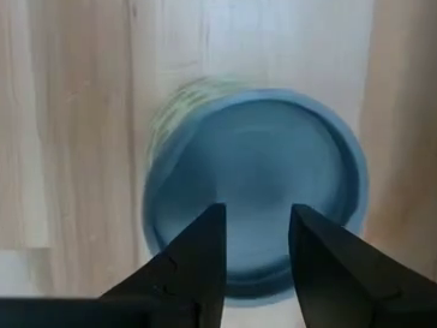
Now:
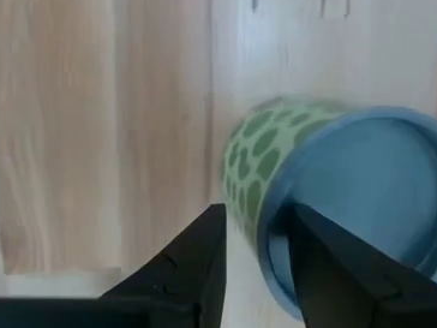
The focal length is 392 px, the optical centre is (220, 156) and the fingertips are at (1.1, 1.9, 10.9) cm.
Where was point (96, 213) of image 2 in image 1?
[20, 193]
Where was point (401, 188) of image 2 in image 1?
[301, 172]
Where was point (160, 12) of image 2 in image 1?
out of view
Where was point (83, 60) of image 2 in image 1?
out of view
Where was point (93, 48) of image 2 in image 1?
[5, 34]
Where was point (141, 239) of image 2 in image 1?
[66, 219]
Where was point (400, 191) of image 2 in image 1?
[300, 176]
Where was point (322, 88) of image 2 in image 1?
[245, 71]
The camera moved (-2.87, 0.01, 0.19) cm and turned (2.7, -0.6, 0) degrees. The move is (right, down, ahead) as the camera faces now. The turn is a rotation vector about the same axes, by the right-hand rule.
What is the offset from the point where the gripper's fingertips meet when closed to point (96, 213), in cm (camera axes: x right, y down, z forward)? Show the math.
In image 1: (20, 193)
Lens distortion: small
With the camera's turn undone = (20, 193) rotated by (-2.7, 0.6, 0) degrees = (24, 211)
Disparity in x = 24 - 96 = -72 px
Pixels from centre = 24 - 220 = -196 px
Depth = (focal length * move right - pixels from centre * move ahead) / disparity = (392 * (-2.87) - (-196) * 0.19) / (-72) = (-1125.04 - (-37.24)) / (-72) = -1087.8 / (-72) = 15.1 cm
Right of the camera = (x - centre x) * depth / focal length = (96 - 220) * 15.1 / 392 = -4.8 cm
Down from the camera = (y - centre y) * depth / focal length = (213 - 156) * 15.1 / 392 = 2.2 cm
From the fingertips = (right, down, depth) - fingertips = (-4.8, 2.2, 15.1) - (1.1, 1.9, 10.9) = (-5.9, 0.3, 4.2) cm
Is that point where the fingertips would close? no
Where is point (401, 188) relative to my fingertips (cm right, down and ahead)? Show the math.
In image 1: (301, 172)
Lens distortion: small
With the camera's turn undone = (301, 172) rotated by (-2.7, 0.6, 0) degrees = (306, 191)
Disparity in x = 306 - 401 = -95 px
Pixels from centre = 306 - 220 = 86 px
Depth = (focal length * move right - pixels from centre * move ahead) / disparity = (392 * (-2.87) - 86 * 0.19) / (-95) = (-1125.04 - 16.34) / (-95) = -1141.38 / (-95) = 12.0 cm
Right of the camera = (x - centre x) * depth / focal length = (401 - 220) * 12.0 / 392 = 5.5 cm
Down from the camera = (y - centre y) * depth / focal length = (188 - 156) * 12.0 / 392 = 1.0 cm
From the fingertips = (right, down, depth) - fingertips = (5.5, 1.0, 12.0) - (1.1, 1.9, 10.9) = (4.4, -0.9, 1.1) cm
Is that point where the fingertips would close? maybe
